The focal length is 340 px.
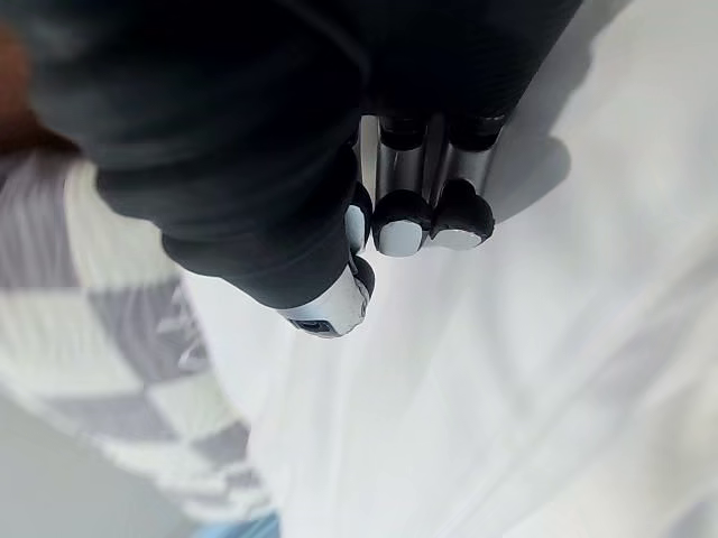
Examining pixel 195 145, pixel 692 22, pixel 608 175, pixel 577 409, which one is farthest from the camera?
pixel 577 409

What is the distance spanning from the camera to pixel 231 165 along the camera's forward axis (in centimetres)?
4.5

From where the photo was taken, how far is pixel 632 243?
0.323 ft

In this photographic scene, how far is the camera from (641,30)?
3.01 inches

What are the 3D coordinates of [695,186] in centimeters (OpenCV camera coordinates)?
(9.0, -2.6, 8.7)

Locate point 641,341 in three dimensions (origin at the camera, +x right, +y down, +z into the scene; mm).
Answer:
(91, 18, 106)

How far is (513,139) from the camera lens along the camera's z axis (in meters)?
0.10

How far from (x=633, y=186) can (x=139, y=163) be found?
0.12 m

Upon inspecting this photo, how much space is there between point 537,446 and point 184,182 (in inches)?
6.28

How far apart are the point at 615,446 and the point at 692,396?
0.105ft

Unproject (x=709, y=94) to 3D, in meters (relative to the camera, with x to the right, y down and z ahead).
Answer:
(0.085, -0.045, 0.077)

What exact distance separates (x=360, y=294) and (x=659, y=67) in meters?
0.09

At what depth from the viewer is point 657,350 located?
0.10 meters

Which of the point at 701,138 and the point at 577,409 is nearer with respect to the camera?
the point at 701,138

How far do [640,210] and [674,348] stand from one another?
0.04m

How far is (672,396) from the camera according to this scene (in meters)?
0.11

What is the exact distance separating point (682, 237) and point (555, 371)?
58 millimetres

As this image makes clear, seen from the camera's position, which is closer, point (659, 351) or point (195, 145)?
point (195, 145)

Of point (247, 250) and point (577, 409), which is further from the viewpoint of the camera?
point (577, 409)

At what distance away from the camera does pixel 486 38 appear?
6.8 centimetres

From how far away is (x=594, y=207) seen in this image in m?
0.10

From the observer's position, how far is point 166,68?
0.04 m

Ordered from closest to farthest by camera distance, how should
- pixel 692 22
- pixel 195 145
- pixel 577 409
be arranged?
pixel 195 145 → pixel 692 22 → pixel 577 409
